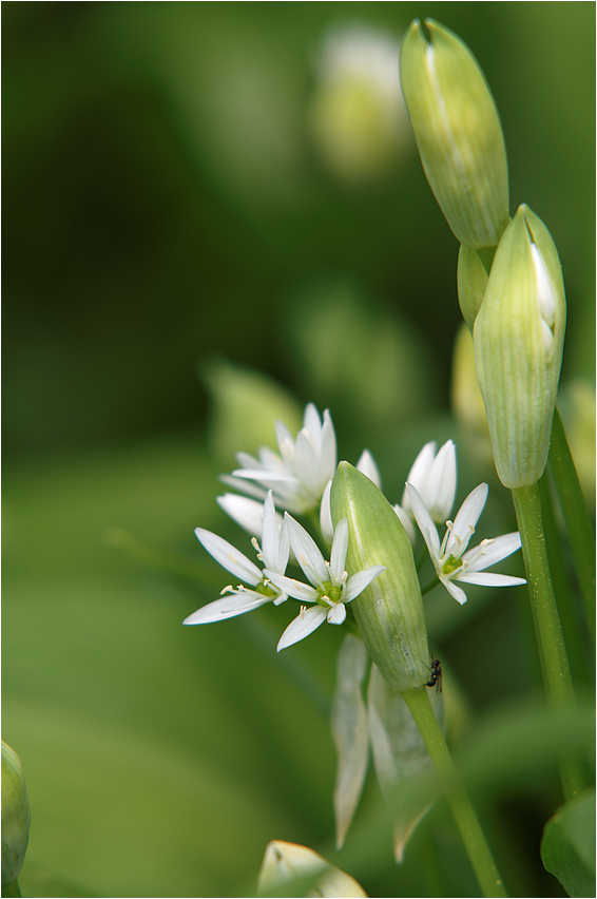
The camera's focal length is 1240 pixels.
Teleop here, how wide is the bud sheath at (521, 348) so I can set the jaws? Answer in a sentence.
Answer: The bud sheath at (521, 348) has a width of 8 mm.
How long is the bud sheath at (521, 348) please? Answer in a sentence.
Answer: Based on the photo, the length of the bud sheath at (521, 348) is estimated at 26 mm.
